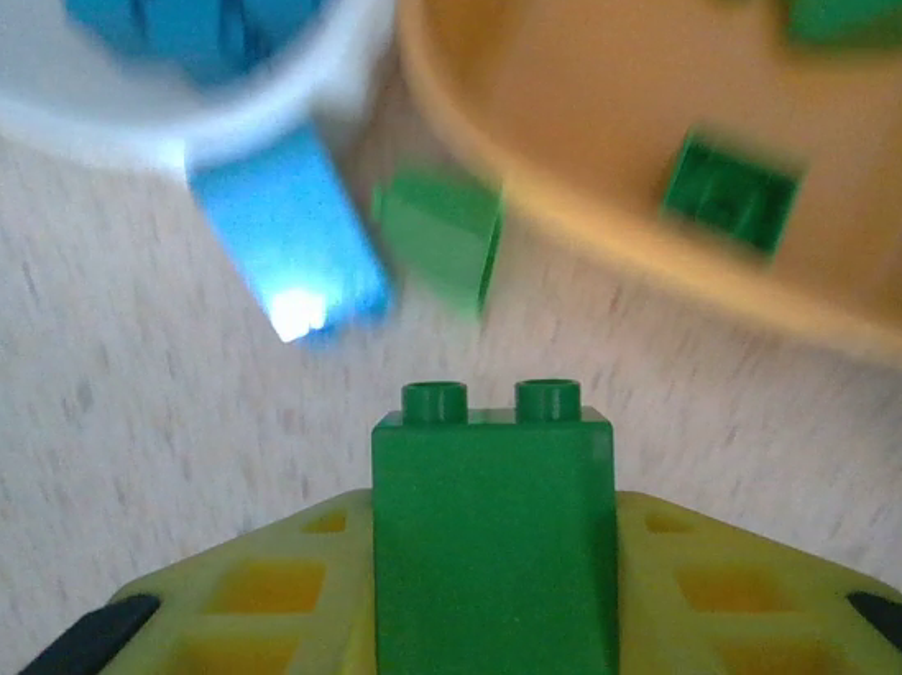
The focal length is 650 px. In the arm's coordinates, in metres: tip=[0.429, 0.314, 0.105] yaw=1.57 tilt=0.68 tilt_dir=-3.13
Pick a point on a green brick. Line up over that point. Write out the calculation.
Green brick: at (488, 519)
Spot straight below the gripper: (498, 526)
Offset right in the picture ~ -0.001 m
Offset up in the picture ~ 0.003 m
Picture right, in the arm's axes = (cos(yaw), sin(yaw)) = (cos(1.57), sin(1.57)) = (0.001, 1.000)
Picture up, in the arm's axes = (-sin(yaw), cos(yaw)) = (-1.000, 0.001)
Move = offset right * picture right + offset up * picture up = -0.001 * (0.001, 1.000) + 0.003 * (-1.000, 0.001) = (-0.003, -0.001) m
New position = tip + move = (0.429, 0.314) + (-0.003, -0.001) = (0.426, 0.313) m
Length of the move = sqrt((-0.003)**2 + (-0.001)**2) = 0.003 m
Lined up to begin with (within 0.02 m)? 0.003 < 0.02, so yes
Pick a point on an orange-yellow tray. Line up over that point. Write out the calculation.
Orange-yellow tray: at (618, 101)
Spot straight below the gripper: (498, 526)
Offset right in the picture ~ 0.037 m
Offset up in the picture ~ 0.111 m
Picture right, in the arm's axes = (cos(yaw), sin(yaw)) = (cos(1.57), sin(1.57)) = (0.001, 1.000)
Picture up, in the arm's axes = (-sin(yaw), cos(yaw)) = (-1.000, 0.001)
Move = offset right * picture right + offset up * picture up = 0.037 * (0.001, 1.000) + 0.111 * (-1.000, 0.001) = (-0.111, 0.037) m
New position = tip + move = (0.429, 0.314) + (-0.111, 0.037) = (0.318, 0.351) m
Length of the move = sqrt((-0.111)**2 + 0.037**2) = 0.117 m
Lined up to begin with (within 0.02 m)? 0.117 >= 0.02, so no
